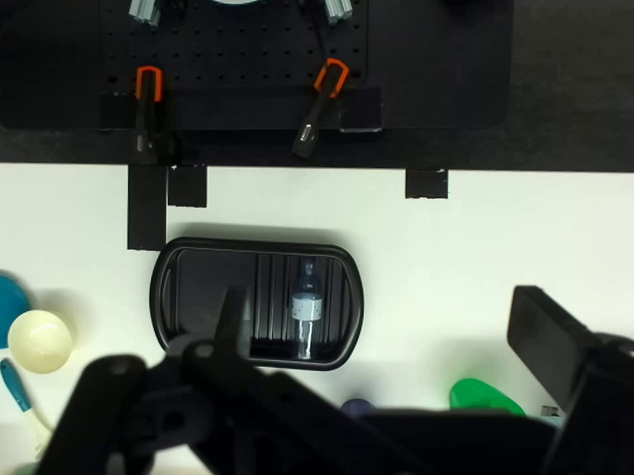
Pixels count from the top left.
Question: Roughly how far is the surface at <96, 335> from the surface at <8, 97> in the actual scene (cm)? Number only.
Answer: 31.7

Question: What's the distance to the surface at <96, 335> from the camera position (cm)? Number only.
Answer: 61.9

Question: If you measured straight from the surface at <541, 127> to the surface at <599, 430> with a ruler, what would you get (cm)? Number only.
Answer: 136.0

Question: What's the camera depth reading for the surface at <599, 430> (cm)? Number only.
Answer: 8.4

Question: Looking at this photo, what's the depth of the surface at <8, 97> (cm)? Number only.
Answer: 57.1

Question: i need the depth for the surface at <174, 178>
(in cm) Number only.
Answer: 59.4

